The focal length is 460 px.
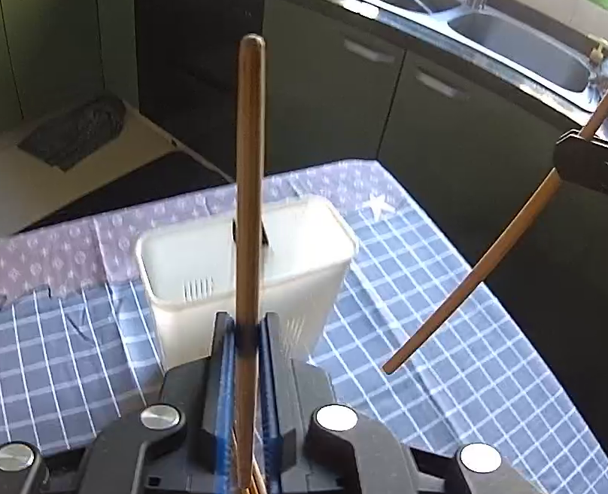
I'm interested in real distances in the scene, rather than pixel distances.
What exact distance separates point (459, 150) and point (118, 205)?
3.674ft

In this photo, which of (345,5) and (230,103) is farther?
(230,103)

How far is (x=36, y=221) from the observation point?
1390mm

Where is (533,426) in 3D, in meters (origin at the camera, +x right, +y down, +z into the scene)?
(0.240, 0.185, 0.411)

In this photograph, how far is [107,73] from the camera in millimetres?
1742

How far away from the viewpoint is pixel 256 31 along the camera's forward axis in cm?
110.6

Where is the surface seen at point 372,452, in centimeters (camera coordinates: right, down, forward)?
(1.3, 3.6, 7.5)

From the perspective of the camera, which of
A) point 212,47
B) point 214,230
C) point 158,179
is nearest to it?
point 214,230

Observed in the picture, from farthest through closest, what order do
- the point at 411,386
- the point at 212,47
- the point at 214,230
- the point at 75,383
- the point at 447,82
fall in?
the point at 212,47, the point at 447,82, the point at 411,386, the point at 75,383, the point at 214,230

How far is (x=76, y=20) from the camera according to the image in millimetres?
1484

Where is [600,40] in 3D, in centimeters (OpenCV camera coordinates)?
(79.2, -50.5, 93.3)

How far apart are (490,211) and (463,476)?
96.7cm

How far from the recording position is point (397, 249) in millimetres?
548

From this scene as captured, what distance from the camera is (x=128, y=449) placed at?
0.070 meters

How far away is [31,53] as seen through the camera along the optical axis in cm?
142.2

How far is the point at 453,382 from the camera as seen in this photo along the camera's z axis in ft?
1.434

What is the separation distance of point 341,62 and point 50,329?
853 mm

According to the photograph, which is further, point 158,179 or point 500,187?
point 158,179

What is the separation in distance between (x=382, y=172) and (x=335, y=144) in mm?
538

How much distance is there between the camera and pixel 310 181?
0.609 m

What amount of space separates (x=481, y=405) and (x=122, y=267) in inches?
15.70

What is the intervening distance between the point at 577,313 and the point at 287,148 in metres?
0.882
